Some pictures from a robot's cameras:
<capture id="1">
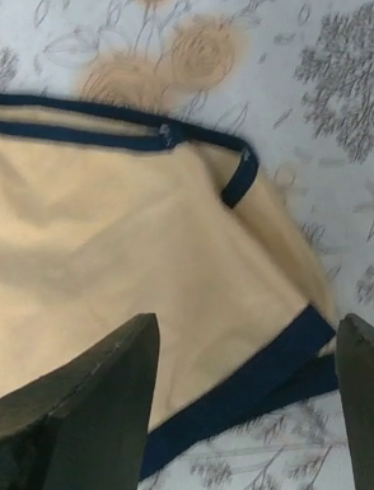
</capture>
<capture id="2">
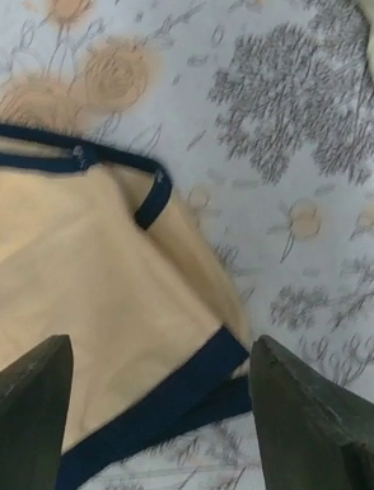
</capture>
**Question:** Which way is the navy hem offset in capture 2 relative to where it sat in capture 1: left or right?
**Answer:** left

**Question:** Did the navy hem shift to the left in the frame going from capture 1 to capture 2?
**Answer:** yes

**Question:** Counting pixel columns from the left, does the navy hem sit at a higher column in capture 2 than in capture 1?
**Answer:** no

